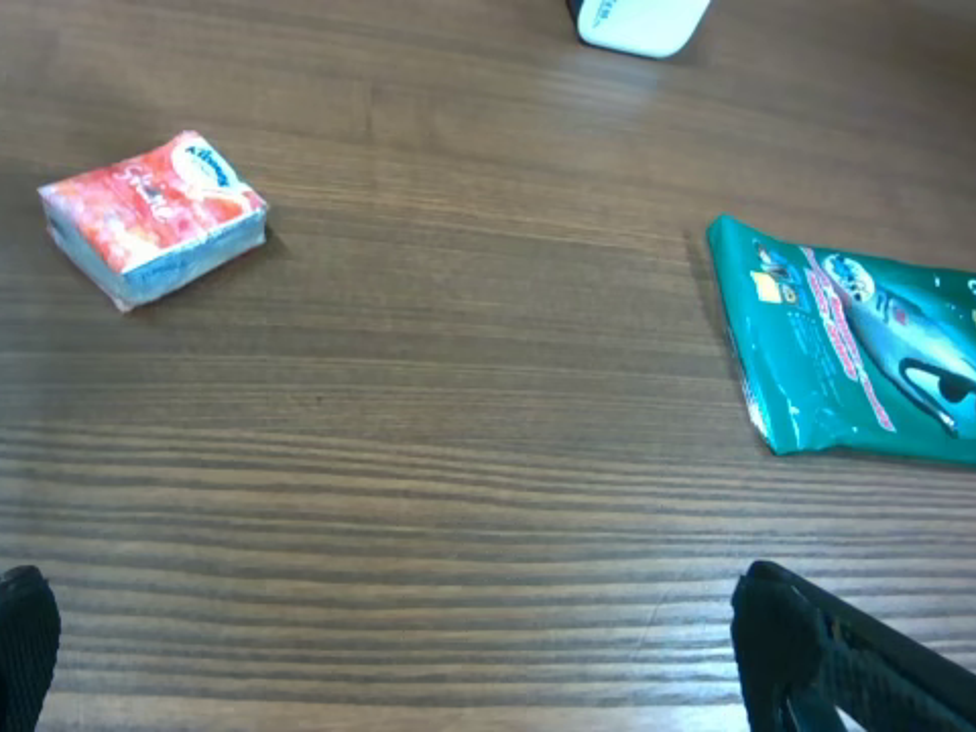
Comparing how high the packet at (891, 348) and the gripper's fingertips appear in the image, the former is higher.
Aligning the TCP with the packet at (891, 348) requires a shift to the right.
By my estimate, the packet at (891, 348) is 35 cm from the camera.
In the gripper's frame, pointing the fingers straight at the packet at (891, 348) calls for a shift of 26 cm right and 7 cm down.
